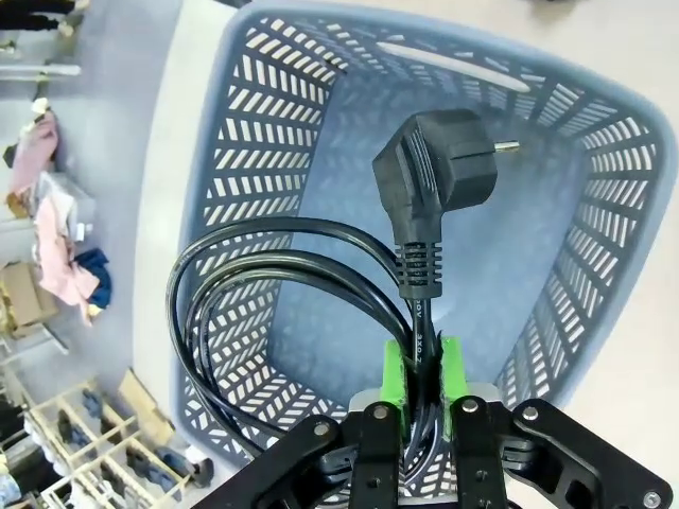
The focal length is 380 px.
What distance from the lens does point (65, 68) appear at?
68.75 inches

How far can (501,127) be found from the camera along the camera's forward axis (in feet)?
0.79

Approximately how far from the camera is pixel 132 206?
173.9 centimetres

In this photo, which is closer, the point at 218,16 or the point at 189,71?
the point at 218,16

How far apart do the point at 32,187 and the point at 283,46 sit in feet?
8.55

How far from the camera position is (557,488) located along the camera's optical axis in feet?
0.26

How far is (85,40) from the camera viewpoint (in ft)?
5.55

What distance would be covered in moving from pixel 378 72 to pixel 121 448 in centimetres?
279.2

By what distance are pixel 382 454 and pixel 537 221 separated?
21.8cm

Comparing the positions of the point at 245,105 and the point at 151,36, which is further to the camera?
the point at 151,36

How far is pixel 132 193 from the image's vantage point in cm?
172.2

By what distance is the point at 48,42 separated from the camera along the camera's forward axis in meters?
1.88

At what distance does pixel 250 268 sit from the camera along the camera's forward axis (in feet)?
0.50

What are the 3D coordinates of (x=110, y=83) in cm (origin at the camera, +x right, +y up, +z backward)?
(-123.3, 95.1, -164.8)

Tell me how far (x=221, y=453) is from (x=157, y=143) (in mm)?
1662

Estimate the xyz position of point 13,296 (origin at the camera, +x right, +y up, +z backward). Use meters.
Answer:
(-2.444, -0.265, -2.111)

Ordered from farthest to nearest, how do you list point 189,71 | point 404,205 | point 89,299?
point 89,299
point 189,71
point 404,205

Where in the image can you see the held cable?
[318,264]
